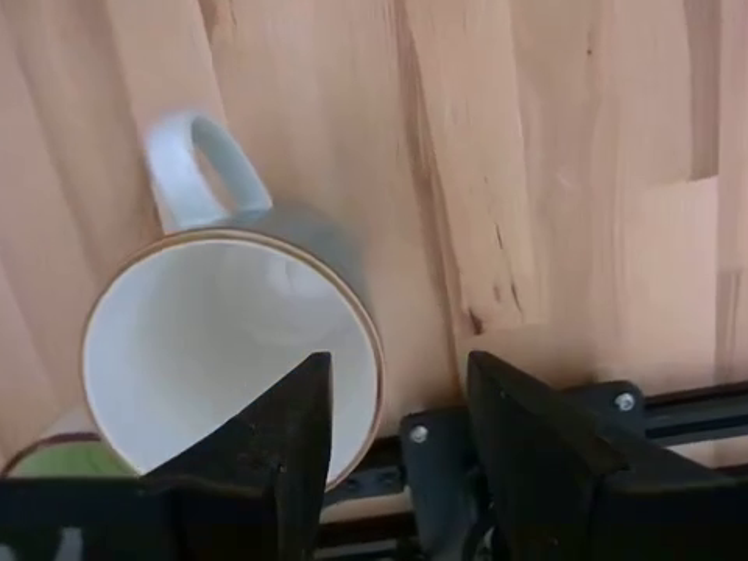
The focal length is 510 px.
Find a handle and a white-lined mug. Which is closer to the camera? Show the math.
Handle: pixel (186, 133), depth: about 15.6 cm
White-lined mug: pixel (242, 279), depth: about 25.7 cm
Compare the depths: 15.6 < 25.7
Closer: handle
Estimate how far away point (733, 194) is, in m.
0.248
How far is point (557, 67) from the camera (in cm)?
23.3
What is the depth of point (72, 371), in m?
0.281
